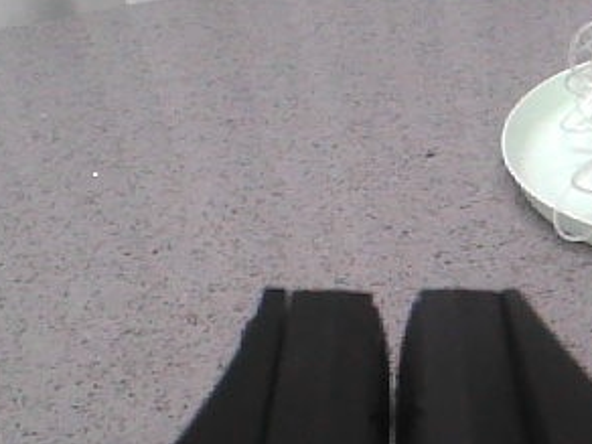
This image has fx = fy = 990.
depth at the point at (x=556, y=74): 57.7 cm
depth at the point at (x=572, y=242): 43.6 cm
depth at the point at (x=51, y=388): 43.1 cm
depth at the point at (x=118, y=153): 59.9 cm
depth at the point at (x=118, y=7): 83.2 cm
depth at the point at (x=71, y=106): 67.2 cm
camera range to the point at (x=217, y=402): 9.3 cm
